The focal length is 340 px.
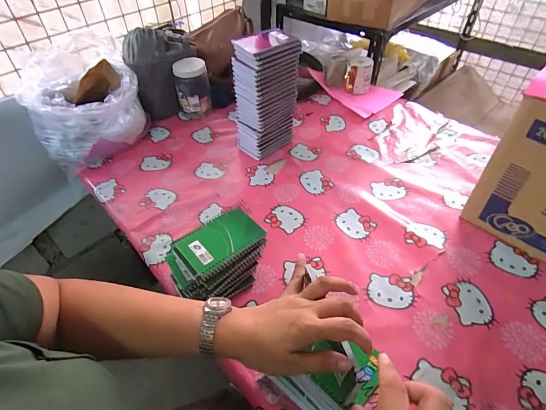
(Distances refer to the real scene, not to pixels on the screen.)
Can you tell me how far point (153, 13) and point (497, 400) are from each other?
123.9cm

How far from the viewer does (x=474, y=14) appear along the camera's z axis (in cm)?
158.2

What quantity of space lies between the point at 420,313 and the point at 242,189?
46.4 cm

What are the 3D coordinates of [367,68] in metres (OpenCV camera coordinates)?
(0.294, -0.431, 1.085)

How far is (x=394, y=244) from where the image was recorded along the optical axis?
0.71m

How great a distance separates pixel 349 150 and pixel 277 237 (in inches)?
14.00

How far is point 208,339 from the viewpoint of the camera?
1.106 ft

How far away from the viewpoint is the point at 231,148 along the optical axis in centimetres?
93.7

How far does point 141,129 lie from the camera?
0.94 metres

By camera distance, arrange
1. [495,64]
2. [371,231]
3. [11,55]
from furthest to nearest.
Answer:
[495,64]
[11,55]
[371,231]

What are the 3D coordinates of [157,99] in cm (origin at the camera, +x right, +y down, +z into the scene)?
(-34.7, -31.5, 99.9)

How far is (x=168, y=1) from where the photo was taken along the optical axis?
1.05 meters

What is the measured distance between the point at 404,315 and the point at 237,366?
11.75 inches

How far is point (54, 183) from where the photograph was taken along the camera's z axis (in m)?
0.97

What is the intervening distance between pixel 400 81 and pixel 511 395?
1080 mm

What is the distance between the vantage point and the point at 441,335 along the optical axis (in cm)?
57.3

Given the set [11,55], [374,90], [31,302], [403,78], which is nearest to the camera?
[31,302]

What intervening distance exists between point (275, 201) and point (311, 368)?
1.661 feet

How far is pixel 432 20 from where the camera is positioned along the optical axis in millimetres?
1719

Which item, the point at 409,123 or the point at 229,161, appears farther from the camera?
the point at 409,123

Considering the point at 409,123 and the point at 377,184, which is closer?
the point at 377,184

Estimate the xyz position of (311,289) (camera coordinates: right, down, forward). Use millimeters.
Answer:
(40, 90, 361)

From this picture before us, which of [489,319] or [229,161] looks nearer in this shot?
[489,319]
